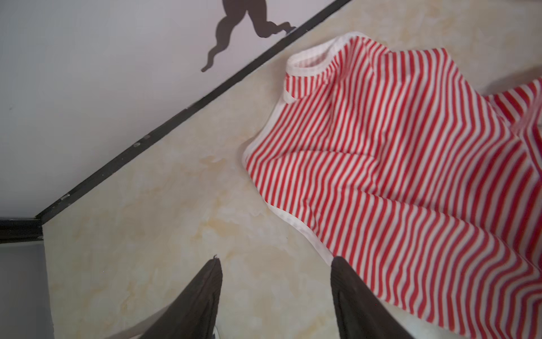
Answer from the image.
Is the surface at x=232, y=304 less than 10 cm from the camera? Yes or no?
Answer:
no
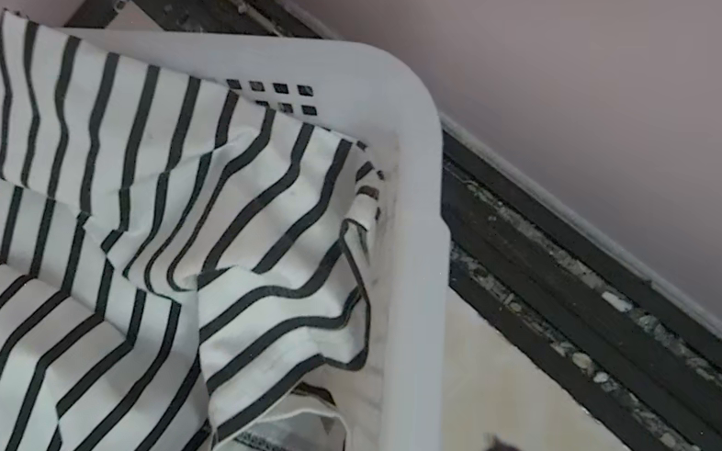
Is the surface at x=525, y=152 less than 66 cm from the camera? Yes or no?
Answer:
yes
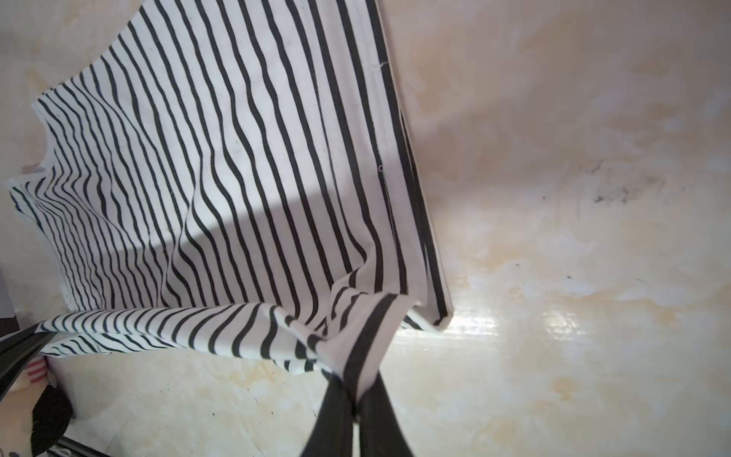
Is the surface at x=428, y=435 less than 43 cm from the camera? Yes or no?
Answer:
yes
